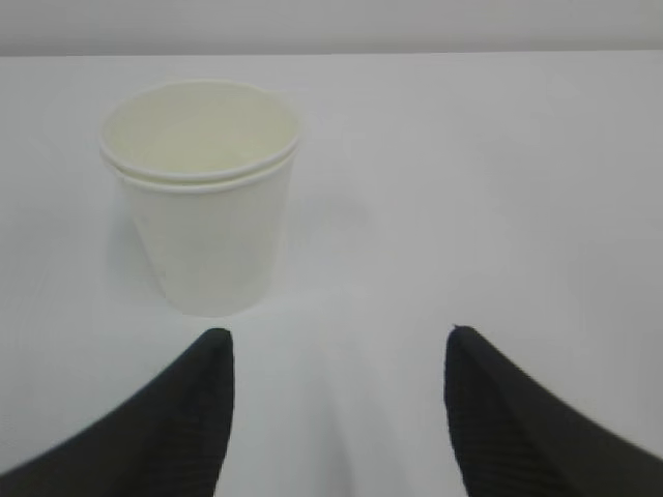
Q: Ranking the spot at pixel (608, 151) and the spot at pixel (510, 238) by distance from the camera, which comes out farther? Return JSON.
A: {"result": "spot at pixel (608, 151)"}
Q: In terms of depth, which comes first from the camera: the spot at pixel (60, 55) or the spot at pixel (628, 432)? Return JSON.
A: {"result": "spot at pixel (628, 432)"}
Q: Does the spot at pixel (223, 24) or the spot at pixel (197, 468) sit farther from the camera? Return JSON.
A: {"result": "spot at pixel (223, 24)"}
